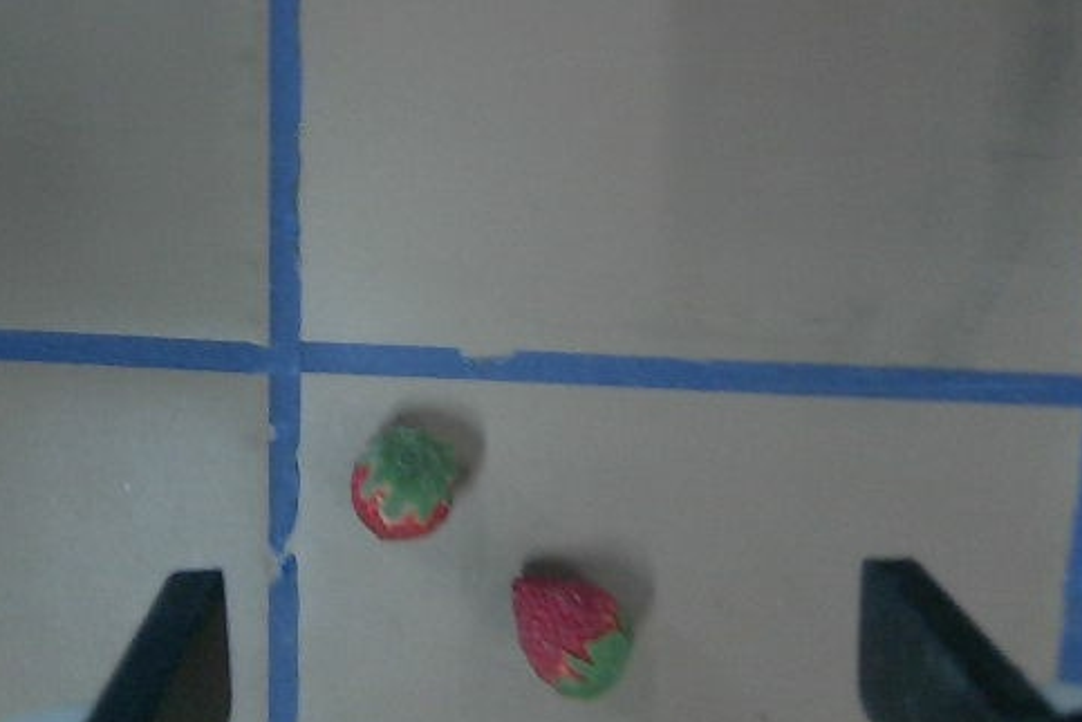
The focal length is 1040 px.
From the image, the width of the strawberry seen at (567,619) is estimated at 1.2 inches.
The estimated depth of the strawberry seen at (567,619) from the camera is 11.7 inches.
